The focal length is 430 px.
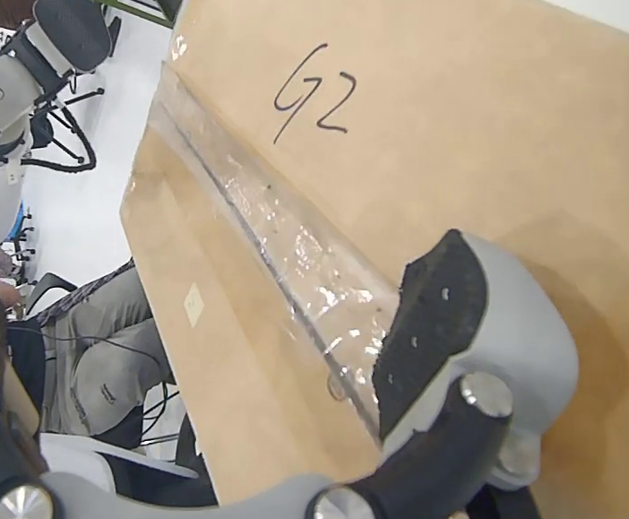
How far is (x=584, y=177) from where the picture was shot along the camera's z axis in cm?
10.7

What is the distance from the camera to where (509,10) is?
0.392 feet

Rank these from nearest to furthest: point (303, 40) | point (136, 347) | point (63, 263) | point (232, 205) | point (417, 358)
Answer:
point (417, 358)
point (303, 40)
point (232, 205)
point (136, 347)
point (63, 263)

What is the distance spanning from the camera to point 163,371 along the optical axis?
2.897 ft

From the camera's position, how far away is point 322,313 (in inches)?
6.29

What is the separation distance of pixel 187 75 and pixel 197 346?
0.163m

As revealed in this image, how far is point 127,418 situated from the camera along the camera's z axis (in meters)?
0.973

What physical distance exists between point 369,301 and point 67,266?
3368 mm

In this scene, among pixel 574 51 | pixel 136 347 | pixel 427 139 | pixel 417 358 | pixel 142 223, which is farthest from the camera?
pixel 136 347

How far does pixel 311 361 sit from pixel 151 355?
796 millimetres

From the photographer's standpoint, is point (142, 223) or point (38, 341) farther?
point (38, 341)

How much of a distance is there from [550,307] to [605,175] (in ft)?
0.126

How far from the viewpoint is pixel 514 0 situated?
0.119 m

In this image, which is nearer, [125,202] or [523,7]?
[523,7]

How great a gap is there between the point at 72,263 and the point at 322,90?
3265 millimetres

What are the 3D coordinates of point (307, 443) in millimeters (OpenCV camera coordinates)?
(-3, 66, 162)

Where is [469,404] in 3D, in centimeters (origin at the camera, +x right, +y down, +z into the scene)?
(2.4, 2.3, 7.6)

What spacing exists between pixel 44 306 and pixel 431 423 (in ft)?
4.505

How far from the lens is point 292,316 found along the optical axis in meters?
0.172

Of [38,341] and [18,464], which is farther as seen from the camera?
[38,341]

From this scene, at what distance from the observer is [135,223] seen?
0.315 meters

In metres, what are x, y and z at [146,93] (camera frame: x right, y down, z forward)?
(-0.929, -0.938, 2.216)

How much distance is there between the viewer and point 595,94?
0.106 metres
